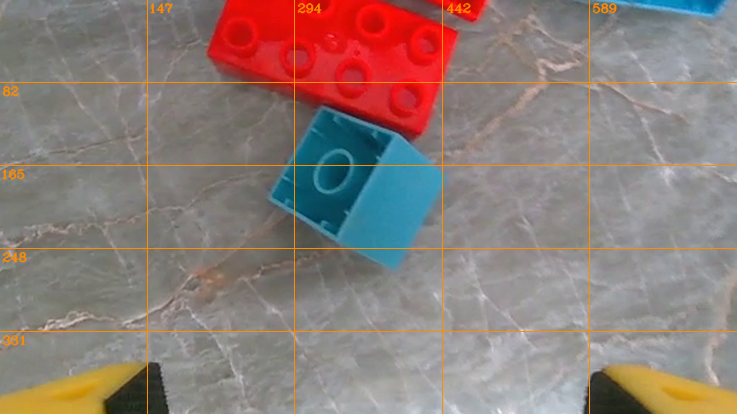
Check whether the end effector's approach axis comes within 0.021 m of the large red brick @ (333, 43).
No.
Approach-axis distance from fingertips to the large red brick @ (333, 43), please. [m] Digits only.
0.086
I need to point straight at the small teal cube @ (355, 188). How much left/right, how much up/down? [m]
0.006 to the left and 0.005 up
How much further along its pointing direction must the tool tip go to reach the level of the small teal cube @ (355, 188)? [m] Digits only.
0.066
